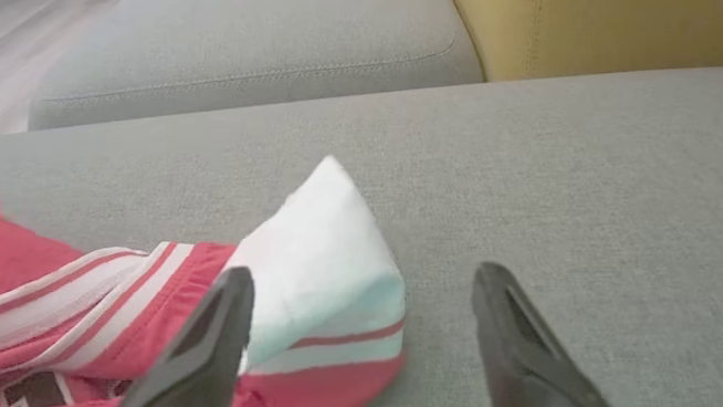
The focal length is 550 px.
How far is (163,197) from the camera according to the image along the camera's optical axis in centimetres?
33.9

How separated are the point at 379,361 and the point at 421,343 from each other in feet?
0.109

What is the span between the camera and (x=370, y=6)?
71.3 cm

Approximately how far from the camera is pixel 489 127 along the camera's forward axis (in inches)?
14.78

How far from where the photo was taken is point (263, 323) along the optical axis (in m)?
0.187

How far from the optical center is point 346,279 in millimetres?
194

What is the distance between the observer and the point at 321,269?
0.200 m

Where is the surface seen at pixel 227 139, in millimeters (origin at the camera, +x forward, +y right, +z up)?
(401, -99, 46)

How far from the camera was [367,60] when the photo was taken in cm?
62.7

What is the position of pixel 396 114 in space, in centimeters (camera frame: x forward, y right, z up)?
(40.9, 2.6, 6.6)

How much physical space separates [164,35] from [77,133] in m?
0.282

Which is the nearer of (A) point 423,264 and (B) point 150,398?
(B) point 150,398

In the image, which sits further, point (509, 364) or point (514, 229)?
point (514, 229)

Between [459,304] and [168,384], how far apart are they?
182 millimetres

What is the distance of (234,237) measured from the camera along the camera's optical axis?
0.296 m

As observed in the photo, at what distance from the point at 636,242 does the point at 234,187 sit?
0.228m

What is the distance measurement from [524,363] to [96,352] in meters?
0.185

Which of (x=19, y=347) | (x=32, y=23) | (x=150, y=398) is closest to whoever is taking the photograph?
(x=150, y=398)

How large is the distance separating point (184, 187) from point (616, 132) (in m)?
0.282

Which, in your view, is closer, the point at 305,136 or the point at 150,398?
the point at 150,398

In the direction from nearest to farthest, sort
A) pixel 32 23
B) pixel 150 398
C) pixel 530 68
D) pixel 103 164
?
pixel 150 398 < pixel 103 164 < pixel 530 68 < pixel 32 23

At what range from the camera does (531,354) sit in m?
0.084

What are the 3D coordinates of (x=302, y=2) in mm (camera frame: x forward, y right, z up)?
(731, -78, 263)
